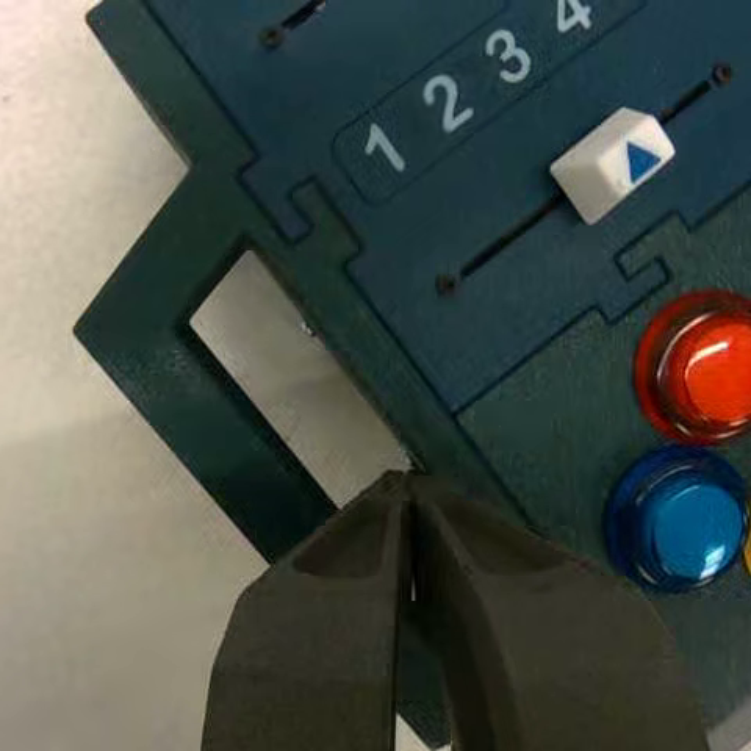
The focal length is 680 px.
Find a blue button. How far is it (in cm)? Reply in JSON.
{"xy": [673, 523], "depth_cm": 13.4}
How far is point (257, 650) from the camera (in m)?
0.072
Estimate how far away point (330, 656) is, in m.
0.072
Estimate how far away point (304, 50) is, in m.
0.122
